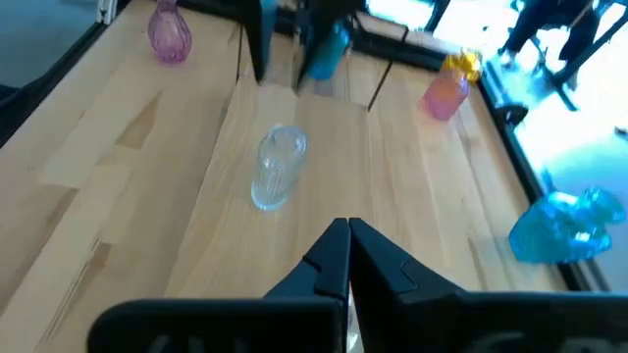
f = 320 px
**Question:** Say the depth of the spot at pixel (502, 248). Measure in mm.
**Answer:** 456

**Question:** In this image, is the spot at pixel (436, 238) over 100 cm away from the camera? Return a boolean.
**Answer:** False

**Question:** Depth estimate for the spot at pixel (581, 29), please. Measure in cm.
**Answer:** 278

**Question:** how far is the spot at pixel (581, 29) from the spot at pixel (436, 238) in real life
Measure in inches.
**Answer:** 136

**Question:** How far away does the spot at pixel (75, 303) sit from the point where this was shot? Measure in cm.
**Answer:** 28

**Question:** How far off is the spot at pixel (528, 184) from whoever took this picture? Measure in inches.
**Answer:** 21

